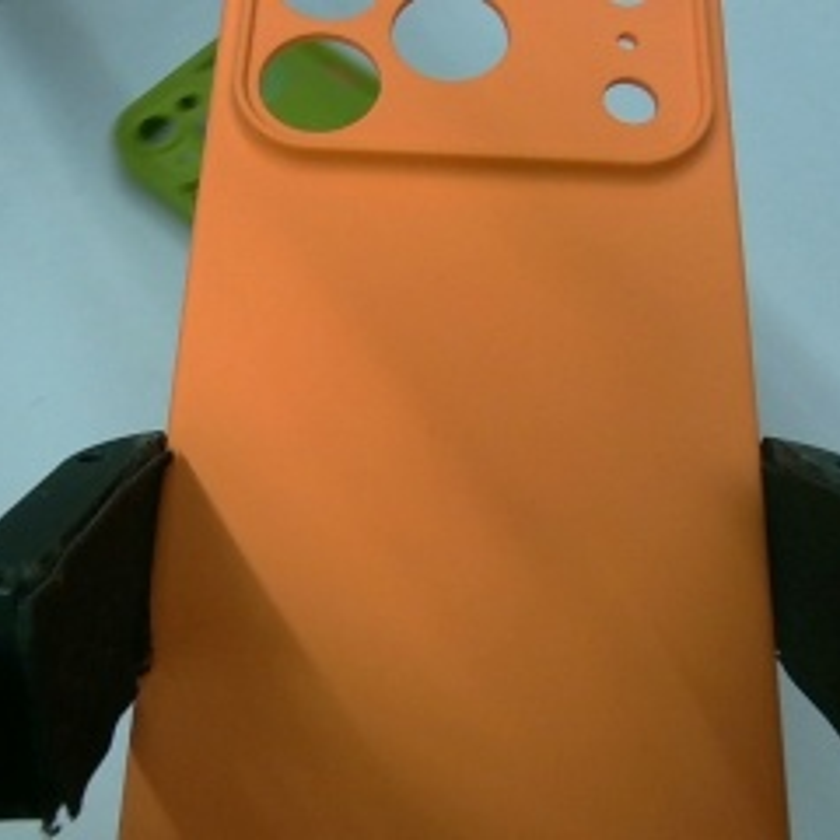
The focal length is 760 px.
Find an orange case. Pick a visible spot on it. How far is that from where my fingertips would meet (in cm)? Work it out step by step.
Where the fingertips would meet: pixel (441, 464), depth ≈ 11.2 cm
Orange case: pixel (467, 621), depth ≈ 7.9 cm
Ahead = object depth - fingertip depth = 7.9 - 11.2 = -3.3 cm
Right of the fingertips ≈ 0.0 cm
Down from the fingertips ≈ 1.4 cm
Straight-line distance = √(ahead² + right² + down²) = √((-3.3)² + 0.0² + 1.4²) = 3.6 cm
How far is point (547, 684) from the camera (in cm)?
7.7
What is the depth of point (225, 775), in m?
0.076
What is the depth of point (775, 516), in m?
0.081
